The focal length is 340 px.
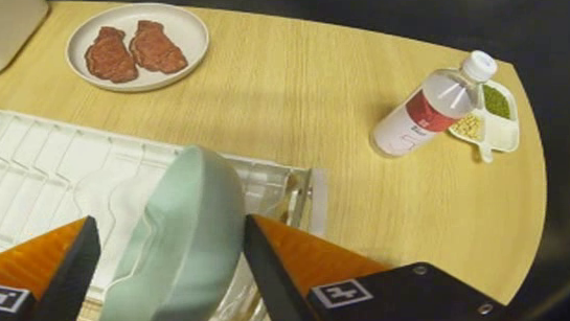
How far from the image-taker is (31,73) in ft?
1.192

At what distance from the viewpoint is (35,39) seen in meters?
0.386

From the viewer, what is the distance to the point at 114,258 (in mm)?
293

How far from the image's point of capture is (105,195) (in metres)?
0.315

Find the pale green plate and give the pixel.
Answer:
(176,254)

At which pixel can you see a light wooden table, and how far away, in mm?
(275, 83), 432 mm

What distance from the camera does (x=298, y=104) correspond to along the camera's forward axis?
425 millimetres

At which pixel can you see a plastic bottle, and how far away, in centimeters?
(427, 106), 30.5 centimeters

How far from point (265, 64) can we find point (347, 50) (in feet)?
0.437

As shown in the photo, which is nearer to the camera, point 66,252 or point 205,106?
point 66,252

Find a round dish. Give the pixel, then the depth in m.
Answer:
(138,47), 0.390 m

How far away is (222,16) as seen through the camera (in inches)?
18.52

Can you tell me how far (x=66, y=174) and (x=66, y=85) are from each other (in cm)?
14.9

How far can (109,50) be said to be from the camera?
38.0 cm

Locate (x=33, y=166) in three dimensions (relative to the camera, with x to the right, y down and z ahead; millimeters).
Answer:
(-275, 18, 310)

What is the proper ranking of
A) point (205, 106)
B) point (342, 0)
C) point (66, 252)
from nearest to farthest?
point (66, 252) → point (205, 106) → point (342, 0)

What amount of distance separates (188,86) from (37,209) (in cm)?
25.0

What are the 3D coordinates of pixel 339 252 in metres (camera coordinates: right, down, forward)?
(0.023, 0.040, 0.128)

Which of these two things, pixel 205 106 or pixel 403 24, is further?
pixel 403 24

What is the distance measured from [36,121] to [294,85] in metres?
0.331

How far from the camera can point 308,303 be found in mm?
95
